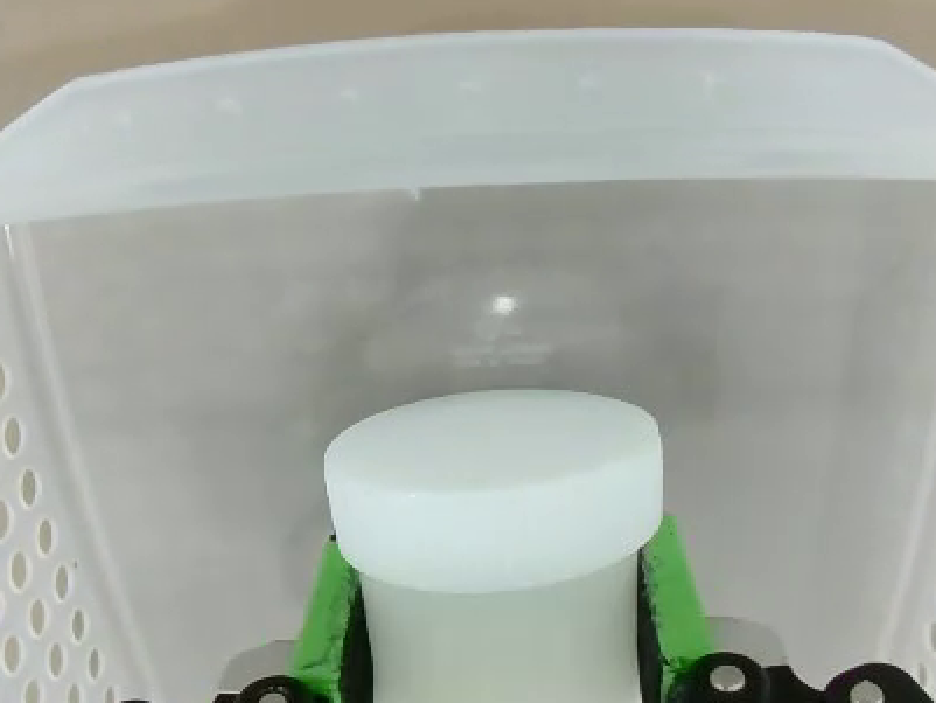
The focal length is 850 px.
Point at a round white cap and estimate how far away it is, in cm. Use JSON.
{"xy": [493, 489], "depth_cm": 11.9}
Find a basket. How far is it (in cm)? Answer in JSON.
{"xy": [918, 325], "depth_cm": 15.0}
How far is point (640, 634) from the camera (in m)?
0.13
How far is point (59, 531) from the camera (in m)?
0.16
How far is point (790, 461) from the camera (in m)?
0.16
